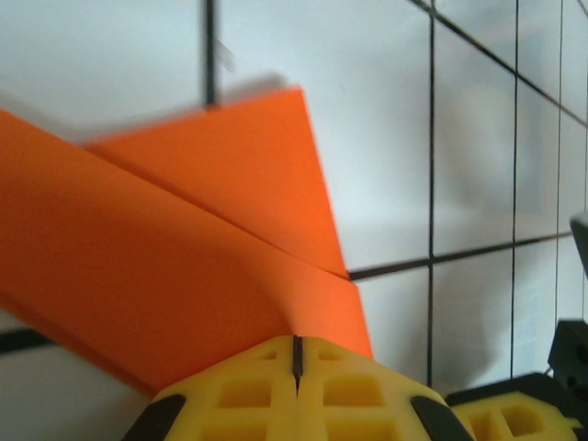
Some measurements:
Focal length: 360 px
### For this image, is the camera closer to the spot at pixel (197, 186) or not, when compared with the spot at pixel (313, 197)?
Yes.

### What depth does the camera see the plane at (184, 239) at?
7.3 cm.

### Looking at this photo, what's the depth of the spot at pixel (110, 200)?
6.4 cm.

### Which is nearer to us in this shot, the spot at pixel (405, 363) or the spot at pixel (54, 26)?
The spot at pixel (54, 26).

